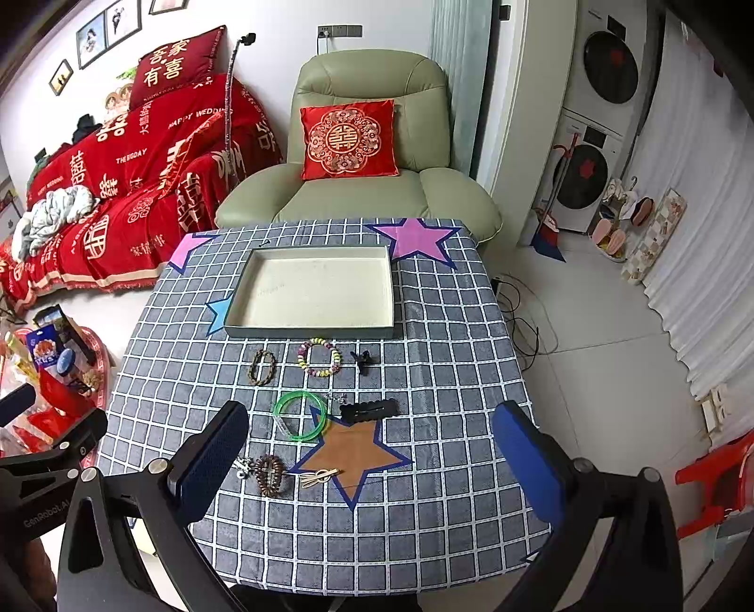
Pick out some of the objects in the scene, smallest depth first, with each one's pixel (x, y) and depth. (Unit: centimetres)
- brown beaded bracelet: [268, 471]; 34.6 cm
- black hair clip: [351, 414]; 40.0 cm
- colorful beaded bracelet: [335, 366]; 44.6 cm
- black hair clip: [364, 360]; 45.2 cm
- shallow rectangular box: [325, 291]; 54.5 cm
- green leather armchair: [425, 187]; 102.5 cm
- red patterned pillow: [355, 139]; 102.8 cm
- white washing machine: [562, 208]; 152.4 cm

